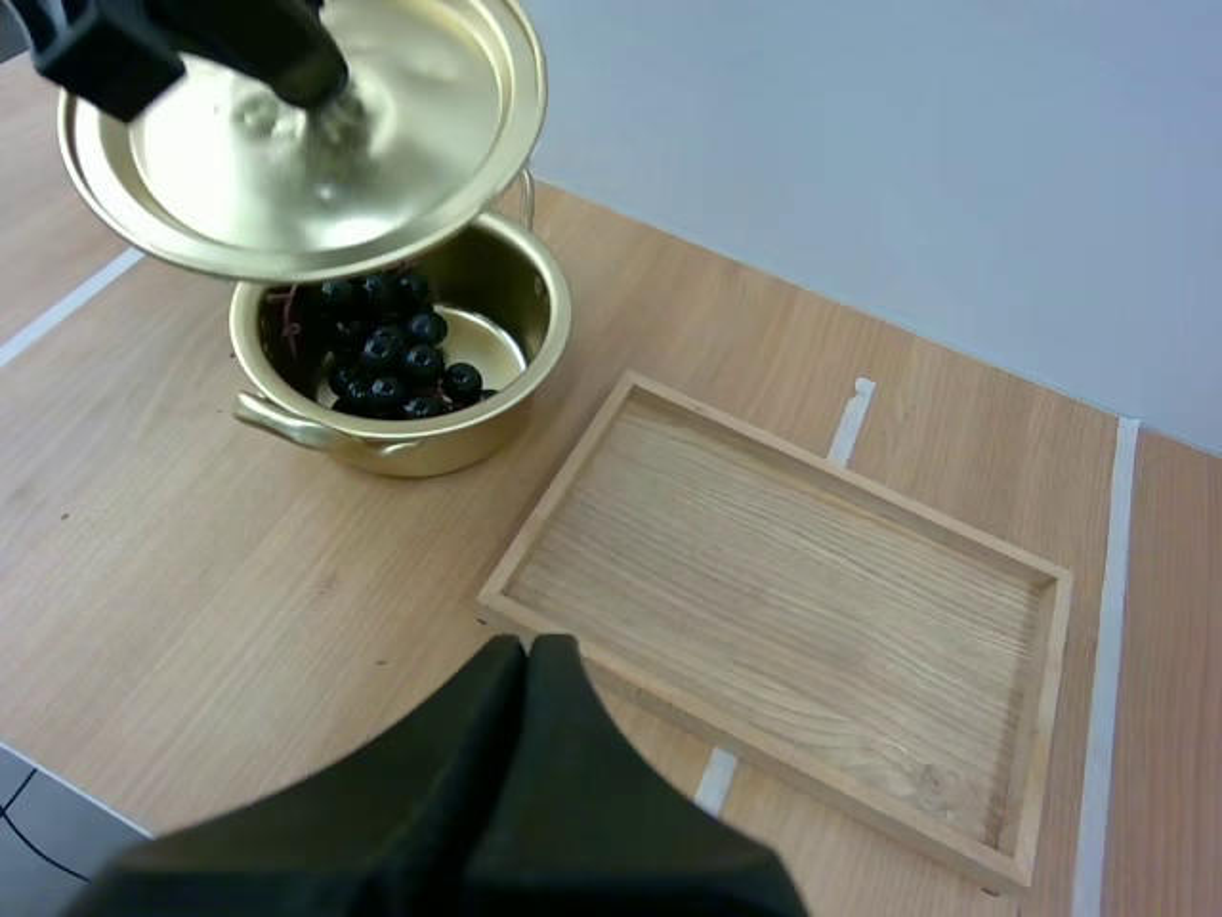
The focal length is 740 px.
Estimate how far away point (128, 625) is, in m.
0.339
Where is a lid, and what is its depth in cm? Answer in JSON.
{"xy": [430, 134], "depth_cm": 26.4}
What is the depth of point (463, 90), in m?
0.273
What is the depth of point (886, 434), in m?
0.444
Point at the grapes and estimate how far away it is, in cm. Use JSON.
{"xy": [392, 352], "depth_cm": 37.5}
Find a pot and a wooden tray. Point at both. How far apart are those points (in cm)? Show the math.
Pot: at (411, 457), depth: about 36.4 cm
Wooden tray: at (764, 554), depth: about 38.2 cm
Difference across the image: about 18.4 cm
Depth difference = 38.2 - 36.4 = 1.8 cm
Straight-line distance = sqrt(difference across the image^2 + depth difference^2) = sqrt(18.4^2 + 1.8^2) = 18.5 cm
